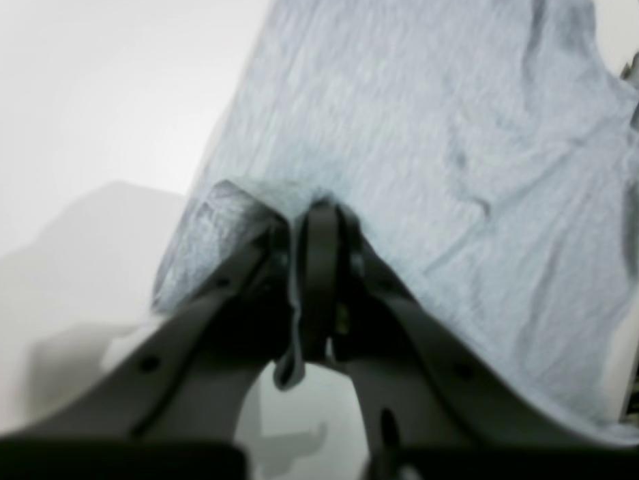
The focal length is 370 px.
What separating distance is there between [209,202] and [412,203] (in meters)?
0.133

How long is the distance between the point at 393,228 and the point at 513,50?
0.597 ft

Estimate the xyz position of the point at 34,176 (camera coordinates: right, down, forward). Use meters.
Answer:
(-0.096, -0.021, 0.123)

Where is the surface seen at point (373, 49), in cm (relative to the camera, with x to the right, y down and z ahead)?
(2.9, -10.4, 20.2)

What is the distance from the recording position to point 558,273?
0.383 meters

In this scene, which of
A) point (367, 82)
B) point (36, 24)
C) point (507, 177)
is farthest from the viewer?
point (507, 177)

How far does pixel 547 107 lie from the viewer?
12.95 inches

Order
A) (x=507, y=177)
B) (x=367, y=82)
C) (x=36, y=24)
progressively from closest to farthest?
(x=36, y=24) → (x=367, y=82) → (x=507, y=177)

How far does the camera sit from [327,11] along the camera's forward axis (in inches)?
7.13

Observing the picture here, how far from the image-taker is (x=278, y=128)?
0.174m

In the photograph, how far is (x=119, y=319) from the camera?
14.3 cm

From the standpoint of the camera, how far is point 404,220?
23.5cm

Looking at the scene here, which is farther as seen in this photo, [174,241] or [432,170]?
[432,170]

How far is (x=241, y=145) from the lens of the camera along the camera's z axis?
0.164 meters

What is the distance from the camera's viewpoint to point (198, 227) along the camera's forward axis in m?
0.153

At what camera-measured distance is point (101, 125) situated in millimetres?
132

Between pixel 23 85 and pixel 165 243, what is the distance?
0.226 feet

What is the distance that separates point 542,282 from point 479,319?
107 mm

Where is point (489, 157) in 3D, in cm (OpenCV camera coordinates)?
(12.9, -6.3, 28.2)

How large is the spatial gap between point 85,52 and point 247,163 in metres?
0.069

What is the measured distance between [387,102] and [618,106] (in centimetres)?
38.6

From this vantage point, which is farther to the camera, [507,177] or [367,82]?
[507,177]

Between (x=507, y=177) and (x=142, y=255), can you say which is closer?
(x=142, y=255)
